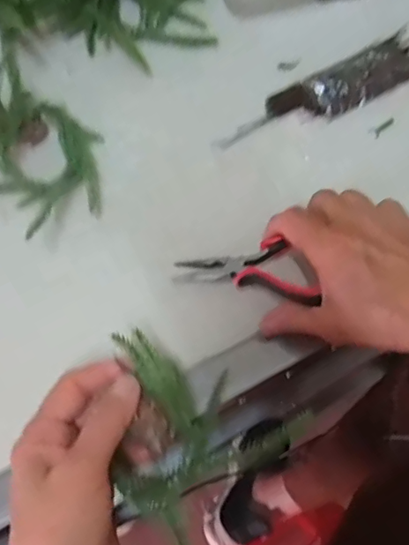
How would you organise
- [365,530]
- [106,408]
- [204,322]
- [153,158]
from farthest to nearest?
[365,530] → [153,158] → [204,322] → [106,408]

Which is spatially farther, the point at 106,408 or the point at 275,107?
the point at 275,107

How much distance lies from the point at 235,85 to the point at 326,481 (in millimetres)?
524

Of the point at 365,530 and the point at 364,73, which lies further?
the point at 365,530

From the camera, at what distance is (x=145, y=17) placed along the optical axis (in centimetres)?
48.8

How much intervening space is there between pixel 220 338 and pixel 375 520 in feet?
1.068

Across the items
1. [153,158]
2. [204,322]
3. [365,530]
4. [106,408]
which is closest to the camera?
[106,408]

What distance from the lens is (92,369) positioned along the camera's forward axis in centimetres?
31.4

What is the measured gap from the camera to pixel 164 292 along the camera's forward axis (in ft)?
1.300

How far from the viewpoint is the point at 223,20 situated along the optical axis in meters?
0.495

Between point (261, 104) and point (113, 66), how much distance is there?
0.127 m

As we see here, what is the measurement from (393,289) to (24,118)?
0.964ft

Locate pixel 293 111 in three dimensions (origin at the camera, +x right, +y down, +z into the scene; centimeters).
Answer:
(7.2, -12.9, 45.3)

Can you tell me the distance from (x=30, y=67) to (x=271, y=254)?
0.257 m

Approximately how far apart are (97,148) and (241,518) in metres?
0.589

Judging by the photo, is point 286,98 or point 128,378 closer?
point 128,378

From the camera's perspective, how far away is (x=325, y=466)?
0.718m

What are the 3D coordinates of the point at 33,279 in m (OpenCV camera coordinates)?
(-0.123, 0.006, 0.408)

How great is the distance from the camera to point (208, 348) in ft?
1.246

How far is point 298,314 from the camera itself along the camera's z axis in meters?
0.352

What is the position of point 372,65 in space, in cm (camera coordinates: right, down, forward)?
(13.7, -16.7, 45.5)

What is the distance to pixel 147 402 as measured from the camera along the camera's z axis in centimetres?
30.2

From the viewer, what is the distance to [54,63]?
1.556 ft
